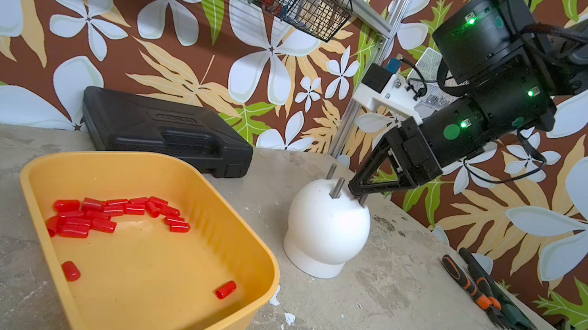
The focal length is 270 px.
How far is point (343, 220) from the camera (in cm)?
33.8
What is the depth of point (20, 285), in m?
0.221
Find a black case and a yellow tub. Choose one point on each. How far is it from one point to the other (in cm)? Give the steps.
Black case: pixel (129, 121), depth ≈ 39.1 cm
Yellow tub: pixel (143, 299), depth ≈ 25.0 cm
Gap in the image plane ≈ 22.1 cm
Depth gap = 39.1 - 25.0 = 14.1 cm
Straight-line distance = sqrt(gap in the image plane^2 + depth gap^2) = sqrt(22.1^2 + 14.1^2) = 26.2 cm
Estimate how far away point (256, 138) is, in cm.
73.6
